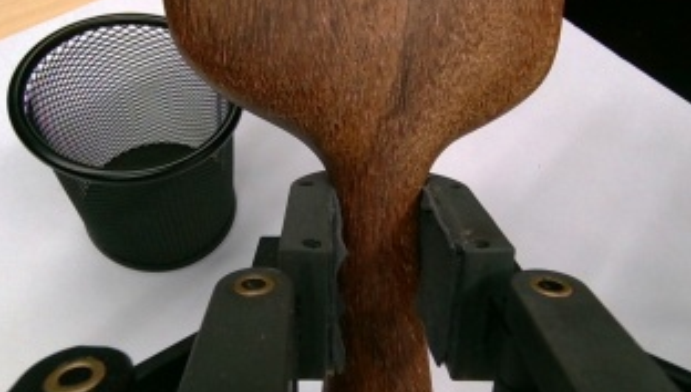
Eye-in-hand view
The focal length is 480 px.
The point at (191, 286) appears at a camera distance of 10.2in.
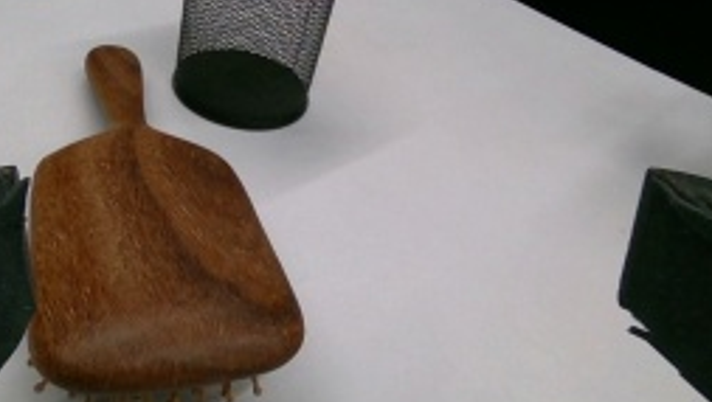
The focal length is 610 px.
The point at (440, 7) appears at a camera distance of 22.7in.
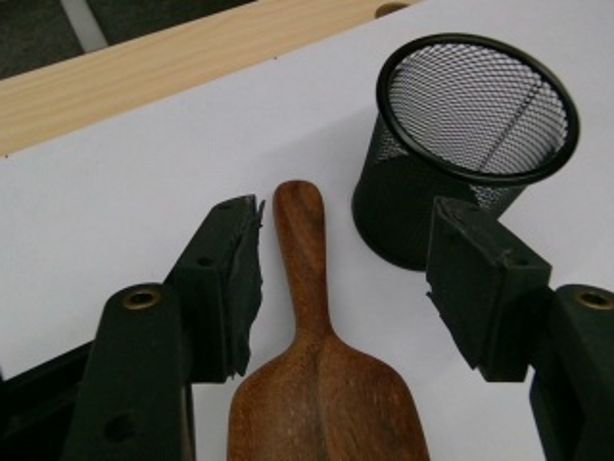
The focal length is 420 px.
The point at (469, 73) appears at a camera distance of 8.4in.
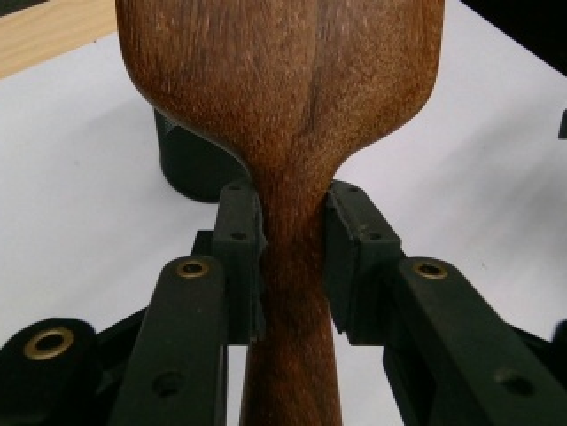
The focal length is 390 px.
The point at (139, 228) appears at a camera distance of 10.9in.
